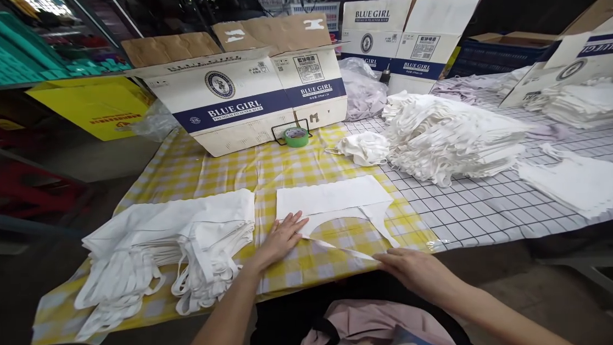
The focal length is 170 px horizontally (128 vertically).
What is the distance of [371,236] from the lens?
0.396 m

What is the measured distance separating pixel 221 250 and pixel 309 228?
0.643ft

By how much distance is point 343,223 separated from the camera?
0.431m

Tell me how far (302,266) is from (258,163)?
450mm

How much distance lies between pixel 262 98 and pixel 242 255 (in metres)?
0.627

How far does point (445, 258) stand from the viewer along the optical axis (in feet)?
2.343

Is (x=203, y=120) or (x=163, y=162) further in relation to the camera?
(x=163, y=162)

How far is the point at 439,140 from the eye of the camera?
1.357 ft

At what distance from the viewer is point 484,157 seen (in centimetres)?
39.4

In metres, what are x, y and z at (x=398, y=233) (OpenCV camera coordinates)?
(0.218, 0.193, 0.394)

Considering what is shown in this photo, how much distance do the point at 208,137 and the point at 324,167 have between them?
1.376 ft

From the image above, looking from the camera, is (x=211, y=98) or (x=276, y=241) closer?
(x=276, y=241)

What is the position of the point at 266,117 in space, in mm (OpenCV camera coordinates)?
(-143, -267, 649)

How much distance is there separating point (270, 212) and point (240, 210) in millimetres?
82

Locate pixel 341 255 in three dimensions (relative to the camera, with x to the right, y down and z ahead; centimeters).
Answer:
(7.8, 24.2, 37.2)

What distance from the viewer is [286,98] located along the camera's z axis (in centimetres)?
63.2

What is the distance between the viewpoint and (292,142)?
2.266 feet

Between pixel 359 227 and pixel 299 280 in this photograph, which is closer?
pixel 299 280

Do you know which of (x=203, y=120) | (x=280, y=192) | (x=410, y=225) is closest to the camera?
(x=410, y=225)

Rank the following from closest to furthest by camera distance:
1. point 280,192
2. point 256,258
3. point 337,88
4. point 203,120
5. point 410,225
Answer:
1. point 256,258
2. point 410,225
3. point 280,192
4. point 203,120
5. point 337,88

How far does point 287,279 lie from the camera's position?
0.351 metres

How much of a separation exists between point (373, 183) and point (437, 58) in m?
0.790

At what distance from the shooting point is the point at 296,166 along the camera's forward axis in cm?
61.6
